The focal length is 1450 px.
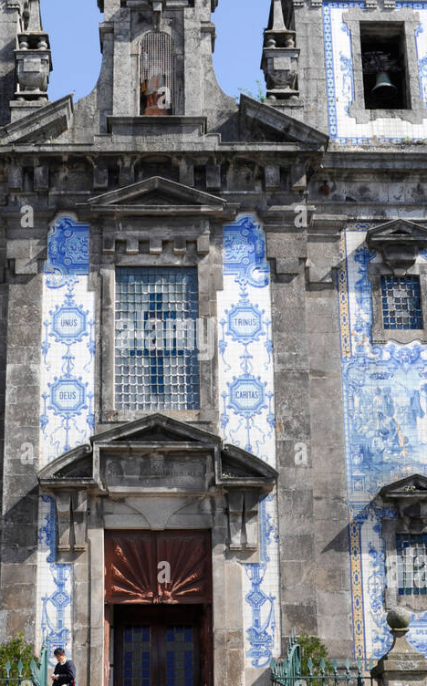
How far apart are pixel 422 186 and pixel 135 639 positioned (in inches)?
372

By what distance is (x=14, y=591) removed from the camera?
22.5 meters

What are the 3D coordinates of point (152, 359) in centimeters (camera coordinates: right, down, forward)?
(-101, 28, 2412)

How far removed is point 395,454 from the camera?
79.9ft

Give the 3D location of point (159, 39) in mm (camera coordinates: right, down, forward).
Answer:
(-980, -5461, 26233)

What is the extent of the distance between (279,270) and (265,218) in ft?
3.22

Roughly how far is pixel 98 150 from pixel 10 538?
22.4 feet

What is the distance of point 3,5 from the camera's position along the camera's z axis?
2730 cm

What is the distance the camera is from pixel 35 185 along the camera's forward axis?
24.9 meters

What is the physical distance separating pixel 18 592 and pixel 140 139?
807 cm

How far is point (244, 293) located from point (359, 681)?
31.6 ft

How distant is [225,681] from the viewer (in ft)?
72.7

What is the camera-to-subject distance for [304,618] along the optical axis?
2259 cm

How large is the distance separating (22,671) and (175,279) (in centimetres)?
711

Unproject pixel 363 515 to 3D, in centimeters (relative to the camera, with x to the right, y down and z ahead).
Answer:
(247, 285, 2391)

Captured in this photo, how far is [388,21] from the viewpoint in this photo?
27.6 meters

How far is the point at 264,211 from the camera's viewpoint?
2504 centimetres

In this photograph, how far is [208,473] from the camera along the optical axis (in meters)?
23.2
